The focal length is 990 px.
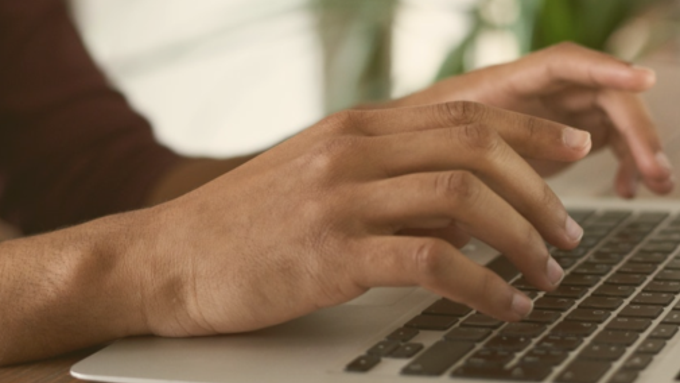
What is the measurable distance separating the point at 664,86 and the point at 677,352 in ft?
2.96

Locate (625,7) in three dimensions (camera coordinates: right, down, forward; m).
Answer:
(0.69, -0.45, 2.35)

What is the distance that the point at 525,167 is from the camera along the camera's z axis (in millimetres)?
537

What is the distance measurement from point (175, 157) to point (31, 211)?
0.74 ft

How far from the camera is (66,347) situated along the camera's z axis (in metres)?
0.58

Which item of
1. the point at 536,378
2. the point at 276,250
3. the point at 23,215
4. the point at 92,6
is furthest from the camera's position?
the point at 92,6

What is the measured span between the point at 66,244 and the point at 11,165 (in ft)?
2.10

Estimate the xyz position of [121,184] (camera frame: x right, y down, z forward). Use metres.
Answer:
(-0.23, -0.01, 1.07)

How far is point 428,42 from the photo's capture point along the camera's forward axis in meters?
3.02

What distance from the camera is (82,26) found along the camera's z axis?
218cm

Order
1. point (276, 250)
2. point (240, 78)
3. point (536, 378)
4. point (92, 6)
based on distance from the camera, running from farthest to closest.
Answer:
point (240, 78) → point (92, 6) → point (276, 250) → point (536, 378)

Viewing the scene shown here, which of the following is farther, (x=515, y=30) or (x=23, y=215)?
(x=515, y=30)

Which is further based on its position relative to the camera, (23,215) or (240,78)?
(240,78)

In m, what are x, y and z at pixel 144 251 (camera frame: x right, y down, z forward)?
(-0.11, 0.03, 0.57)

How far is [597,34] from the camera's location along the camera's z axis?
2.37 m

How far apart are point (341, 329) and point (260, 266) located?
2.2 inches

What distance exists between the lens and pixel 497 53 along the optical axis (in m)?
2.60

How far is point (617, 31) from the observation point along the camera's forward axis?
2.40m

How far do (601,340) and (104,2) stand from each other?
1.93m

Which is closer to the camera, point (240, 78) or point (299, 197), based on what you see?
point (299, 197)

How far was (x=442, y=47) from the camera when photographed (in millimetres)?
2907

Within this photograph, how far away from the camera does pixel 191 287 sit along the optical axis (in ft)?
1.79

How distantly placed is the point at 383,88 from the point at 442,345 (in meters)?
2.22
